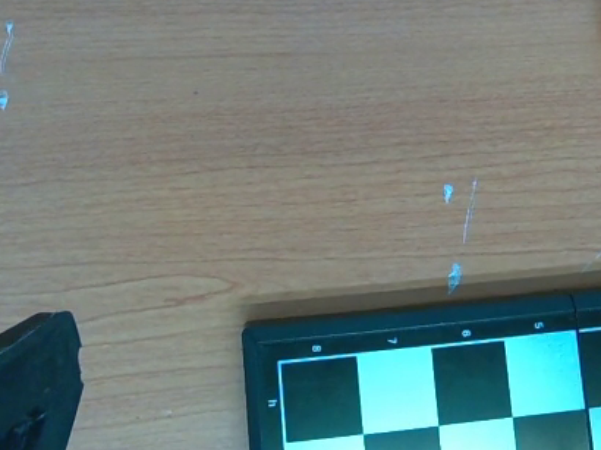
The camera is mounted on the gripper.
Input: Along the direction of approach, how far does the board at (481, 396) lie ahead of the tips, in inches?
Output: 3.9 in
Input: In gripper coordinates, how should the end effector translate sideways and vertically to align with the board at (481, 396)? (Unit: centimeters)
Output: right: 5.7 cm and down: 12.4 cm
